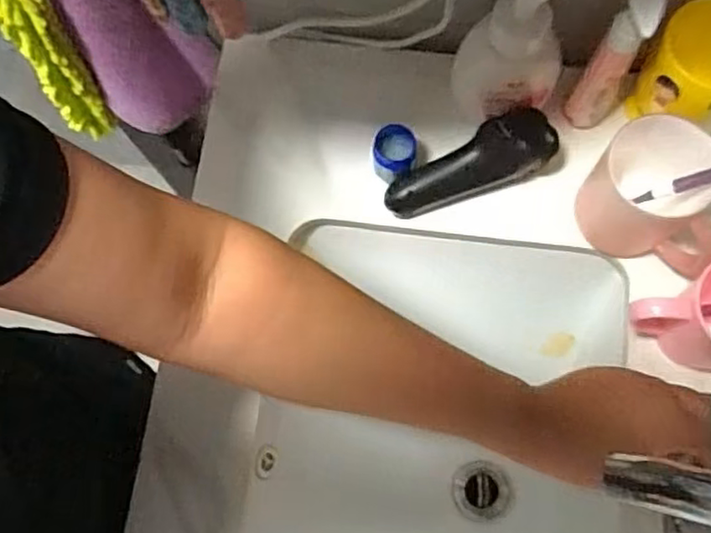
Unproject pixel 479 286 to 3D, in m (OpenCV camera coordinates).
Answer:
(0.123, 0.020, 0.645)

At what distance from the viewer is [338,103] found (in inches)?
24.57

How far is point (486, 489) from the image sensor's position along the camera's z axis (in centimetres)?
66.4

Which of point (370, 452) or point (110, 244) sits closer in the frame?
point (110, 244)

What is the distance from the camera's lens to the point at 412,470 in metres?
0.667

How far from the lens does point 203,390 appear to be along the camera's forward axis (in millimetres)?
559

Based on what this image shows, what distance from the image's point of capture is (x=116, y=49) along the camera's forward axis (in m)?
0.626

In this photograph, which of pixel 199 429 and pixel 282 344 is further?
pixel 199 429

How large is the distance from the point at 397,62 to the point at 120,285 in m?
0.410

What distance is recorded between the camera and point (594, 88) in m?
0.544

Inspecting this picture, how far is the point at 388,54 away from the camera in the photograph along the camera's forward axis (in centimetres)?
63.1

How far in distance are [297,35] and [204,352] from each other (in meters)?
0.372

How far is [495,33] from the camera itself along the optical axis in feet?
1.676

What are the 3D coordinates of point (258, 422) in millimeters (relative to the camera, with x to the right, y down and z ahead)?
(-86, 138, 571)

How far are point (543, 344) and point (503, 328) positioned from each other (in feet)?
0.144

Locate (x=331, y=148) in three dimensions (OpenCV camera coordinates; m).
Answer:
(-0.022, -0.111, 0.625)

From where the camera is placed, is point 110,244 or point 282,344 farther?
point 282,344

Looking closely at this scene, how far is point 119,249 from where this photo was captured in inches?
11.70

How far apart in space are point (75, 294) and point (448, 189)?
13.53 inches

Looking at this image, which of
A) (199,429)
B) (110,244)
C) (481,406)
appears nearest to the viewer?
(110,244)

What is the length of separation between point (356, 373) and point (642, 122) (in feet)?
0.970

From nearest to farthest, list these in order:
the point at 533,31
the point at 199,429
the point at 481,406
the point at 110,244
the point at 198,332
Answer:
the point at 110,244 → the point at 198,332 → the point at 481,406 → the point at 533,31 → the point at 199,429

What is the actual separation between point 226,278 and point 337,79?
1.099 feet
